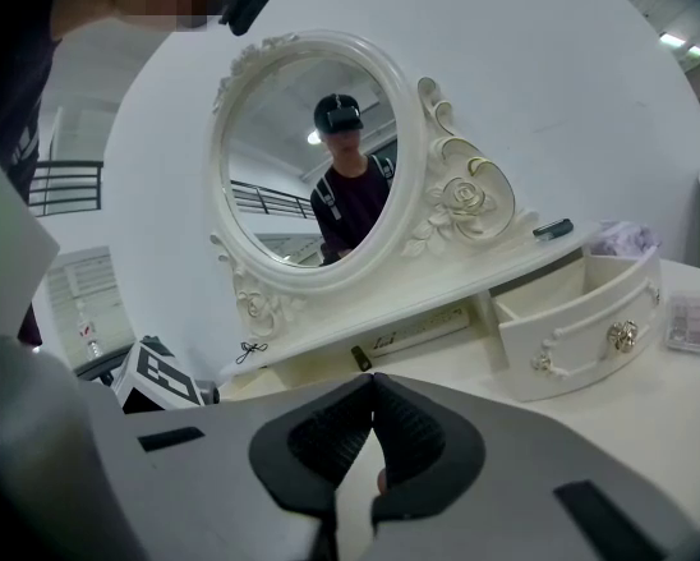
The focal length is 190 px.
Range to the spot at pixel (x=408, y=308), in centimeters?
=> 22.7 centimeters
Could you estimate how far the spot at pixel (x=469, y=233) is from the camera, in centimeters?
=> 27.8 centimeters
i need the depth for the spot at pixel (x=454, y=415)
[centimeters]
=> 5.4 centimeters
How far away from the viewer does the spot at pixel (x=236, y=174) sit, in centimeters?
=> 344.4 centimeters
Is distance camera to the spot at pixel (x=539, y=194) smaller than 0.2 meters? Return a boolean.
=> false
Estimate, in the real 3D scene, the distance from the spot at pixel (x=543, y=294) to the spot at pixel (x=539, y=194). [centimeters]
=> 23.8 centimeters
